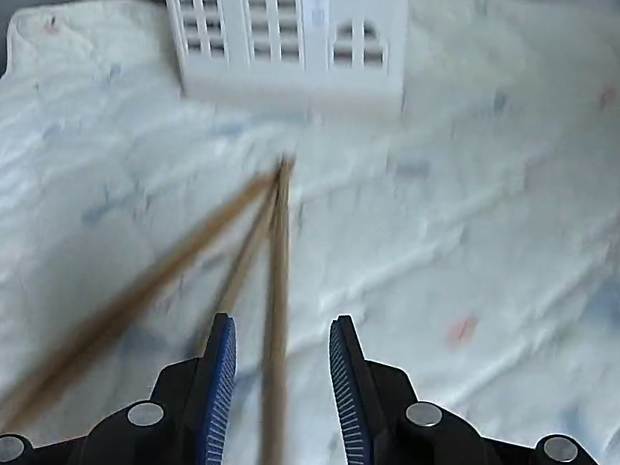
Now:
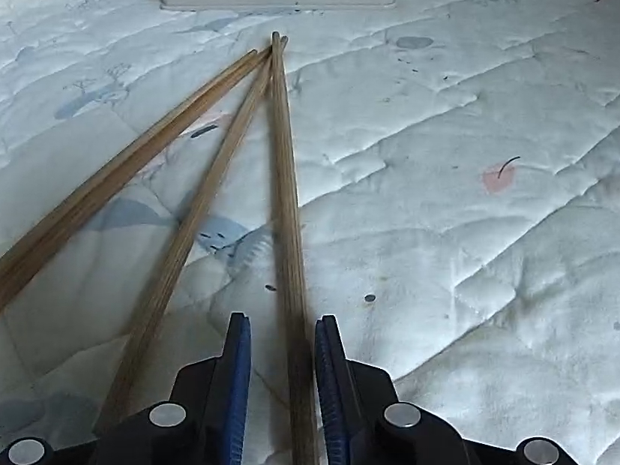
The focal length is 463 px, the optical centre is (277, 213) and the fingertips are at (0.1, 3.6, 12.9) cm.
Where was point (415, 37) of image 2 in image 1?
[414, 165]
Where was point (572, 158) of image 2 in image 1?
[535, 311]
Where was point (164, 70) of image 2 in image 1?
[181, 184]
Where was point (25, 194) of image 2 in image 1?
[56, 302]
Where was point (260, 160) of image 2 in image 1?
[260, 300]
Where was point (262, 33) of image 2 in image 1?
[273, 150]
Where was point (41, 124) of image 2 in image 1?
[69, 226]
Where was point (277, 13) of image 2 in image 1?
[289, 119]
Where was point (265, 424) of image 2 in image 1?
out of view
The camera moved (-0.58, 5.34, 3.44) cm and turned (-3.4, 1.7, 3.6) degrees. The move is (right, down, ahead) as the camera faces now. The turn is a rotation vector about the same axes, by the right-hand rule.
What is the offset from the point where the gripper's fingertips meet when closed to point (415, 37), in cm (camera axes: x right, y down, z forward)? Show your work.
Match in image 1: (414, 165)
Lens distortion: too large to triangulate
Depth by eye: about 27.1 cm
Right of the camera: about 8.8 cm
Down from the camera: about -11.2 cm
Offset = (right, down, depth) - fingertips = (8.8, -11.2, 27.1) - (0.1, 3.6, 12.9) = (8.7, -14.8, 14.2) cm
Between the fingers? no
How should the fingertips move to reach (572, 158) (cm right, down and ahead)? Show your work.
Match in image 1: (535, 311)
Lens distortion: too large to triangulate
Depth by eye: about 17.7 cm
Right of the camera: about 13.3 cm
Down from the camera: about -2.5 cm
Offset = (right, down, depth) - fingertips = (13.3, -2.5, 17.7) - (0.1, 3.6, 12.9) = (13.2, -6.1, 4.8) cm
Between the fingers? no
